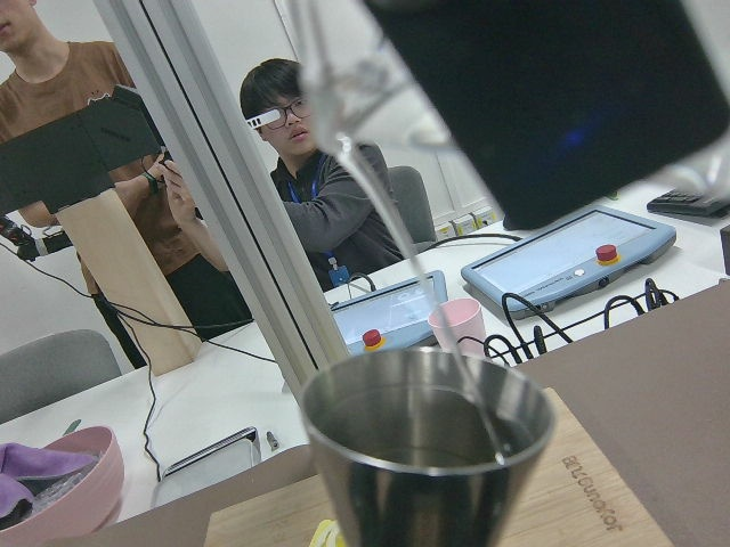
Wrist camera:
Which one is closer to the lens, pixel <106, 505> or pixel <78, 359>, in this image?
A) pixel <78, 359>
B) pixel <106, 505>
B

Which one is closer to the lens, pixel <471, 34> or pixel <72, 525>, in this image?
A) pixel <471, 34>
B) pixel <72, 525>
A

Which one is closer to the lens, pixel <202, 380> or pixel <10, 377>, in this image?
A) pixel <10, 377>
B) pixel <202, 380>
B

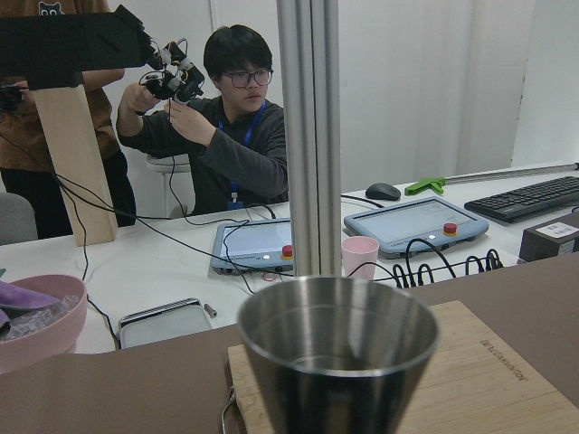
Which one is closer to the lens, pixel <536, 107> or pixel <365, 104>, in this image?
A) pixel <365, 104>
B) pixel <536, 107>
B

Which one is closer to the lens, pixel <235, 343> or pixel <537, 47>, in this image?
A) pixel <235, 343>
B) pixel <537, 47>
A

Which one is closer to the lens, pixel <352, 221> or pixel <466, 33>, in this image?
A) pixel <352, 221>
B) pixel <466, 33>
A

